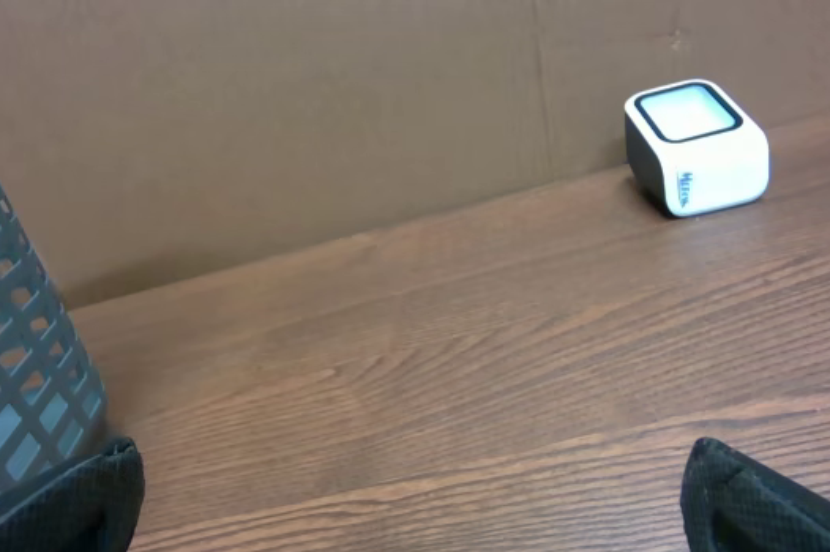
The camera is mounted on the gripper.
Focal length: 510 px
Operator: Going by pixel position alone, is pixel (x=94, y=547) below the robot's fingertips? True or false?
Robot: true
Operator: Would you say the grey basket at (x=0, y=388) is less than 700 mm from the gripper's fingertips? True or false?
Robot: true
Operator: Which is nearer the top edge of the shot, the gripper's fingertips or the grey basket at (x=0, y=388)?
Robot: the grey basket at (x=0, y=388)
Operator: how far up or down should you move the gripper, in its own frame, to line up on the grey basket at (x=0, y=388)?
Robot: down: 114 mm
